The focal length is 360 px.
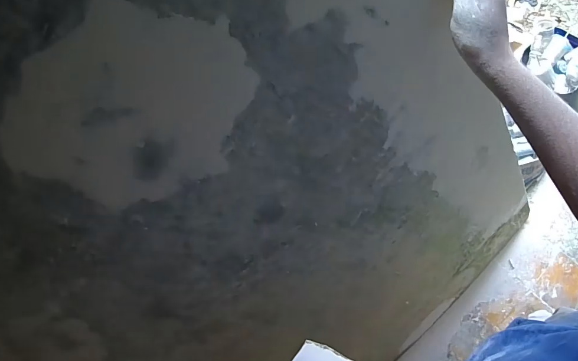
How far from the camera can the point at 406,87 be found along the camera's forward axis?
40.8 centimetres

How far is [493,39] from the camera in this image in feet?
0.93

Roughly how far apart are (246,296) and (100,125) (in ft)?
1.07

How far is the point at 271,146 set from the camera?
0.36 metres

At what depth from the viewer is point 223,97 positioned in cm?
30.5

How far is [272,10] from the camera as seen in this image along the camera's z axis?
27.5 cm

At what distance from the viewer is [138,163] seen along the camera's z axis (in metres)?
0.30

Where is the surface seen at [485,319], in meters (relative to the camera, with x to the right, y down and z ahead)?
(0.754, 0.574, 1.222)

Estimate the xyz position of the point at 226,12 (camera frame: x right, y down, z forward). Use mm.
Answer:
(-55, -126, 257)

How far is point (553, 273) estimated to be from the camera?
1.10 m

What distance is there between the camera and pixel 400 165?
50.3cm

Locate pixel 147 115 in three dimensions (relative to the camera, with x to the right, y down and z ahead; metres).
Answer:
(-0.119, -0.051, 0.278)

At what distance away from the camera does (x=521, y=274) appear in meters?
1.20
